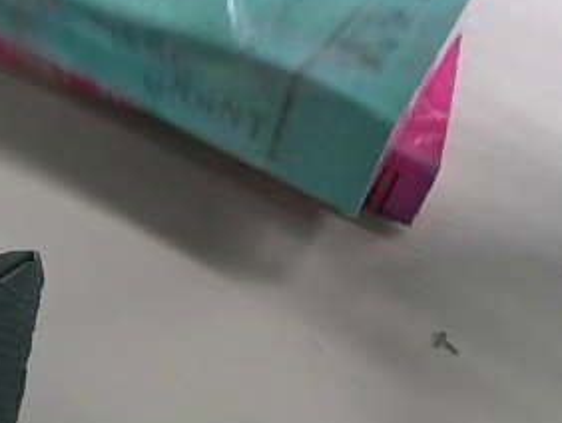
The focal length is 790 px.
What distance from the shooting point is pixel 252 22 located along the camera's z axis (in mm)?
210

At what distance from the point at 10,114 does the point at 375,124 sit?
0.106 metres

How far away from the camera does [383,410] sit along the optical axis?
17.8cm

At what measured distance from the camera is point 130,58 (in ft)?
0.683

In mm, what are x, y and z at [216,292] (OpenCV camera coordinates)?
(-16, 20, 195)

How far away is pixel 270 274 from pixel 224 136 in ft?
0.126

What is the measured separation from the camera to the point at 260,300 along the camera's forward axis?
0.197 m

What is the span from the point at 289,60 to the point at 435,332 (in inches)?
3.10

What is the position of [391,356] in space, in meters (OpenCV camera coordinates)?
(0.027, 0.035, 0.194)

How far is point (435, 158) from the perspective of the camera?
237mm

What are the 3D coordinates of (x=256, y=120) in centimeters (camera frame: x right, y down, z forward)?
(-0.7, -2.3, 20.5)

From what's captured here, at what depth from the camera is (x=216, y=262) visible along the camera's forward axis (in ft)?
0.668

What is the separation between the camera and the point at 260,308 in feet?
0.639

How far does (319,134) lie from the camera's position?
0.200 metres

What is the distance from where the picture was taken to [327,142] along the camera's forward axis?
201 millimetres
